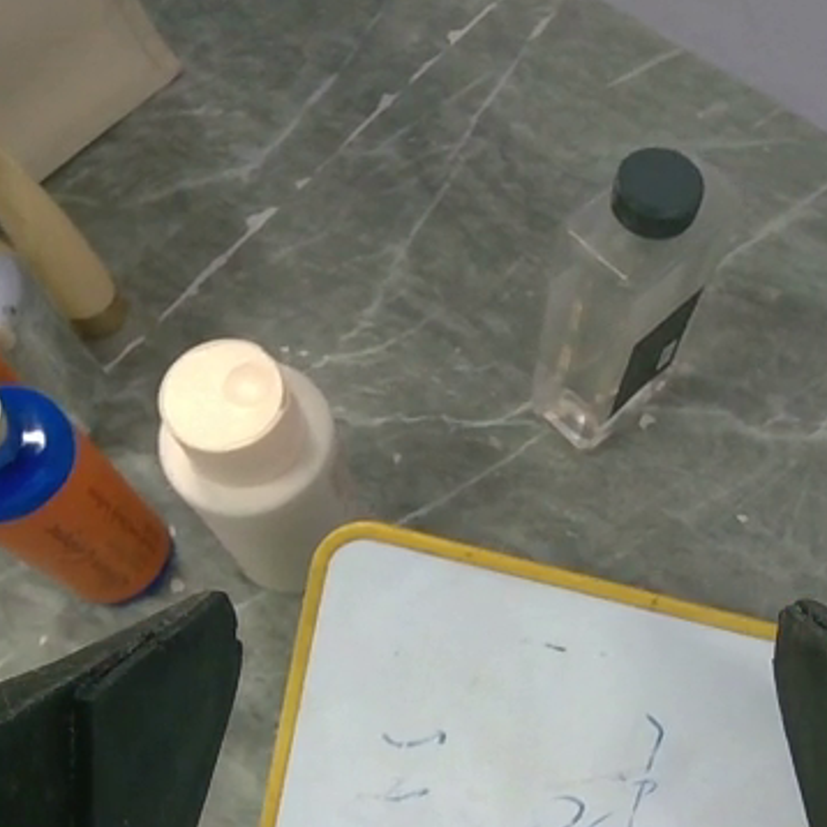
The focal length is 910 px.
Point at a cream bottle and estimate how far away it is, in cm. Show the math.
Location: (250, 451)
Edge pixels: (197, 510), (325, 403)
Size in the image = √((325 - 197)² + (510 - 403)²) = 167 px
Physical size ≈ 6.5 cm
Depth = focal length · physical size / size in the image = 910 · 6.5 / 167 = 35.4 cm
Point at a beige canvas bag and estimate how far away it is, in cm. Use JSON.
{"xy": [49, 47], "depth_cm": 50.3}
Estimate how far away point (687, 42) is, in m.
0.62
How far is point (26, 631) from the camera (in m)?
0.45
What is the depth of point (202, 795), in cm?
13.3
